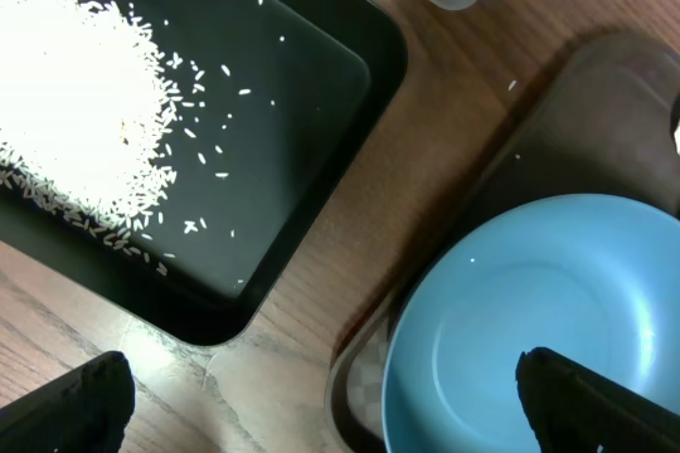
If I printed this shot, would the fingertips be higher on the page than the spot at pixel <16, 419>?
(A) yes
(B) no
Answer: (A)
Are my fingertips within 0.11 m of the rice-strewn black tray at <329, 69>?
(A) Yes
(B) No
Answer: (B)
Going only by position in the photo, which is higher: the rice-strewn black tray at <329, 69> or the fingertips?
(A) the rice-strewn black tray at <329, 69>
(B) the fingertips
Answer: (A)
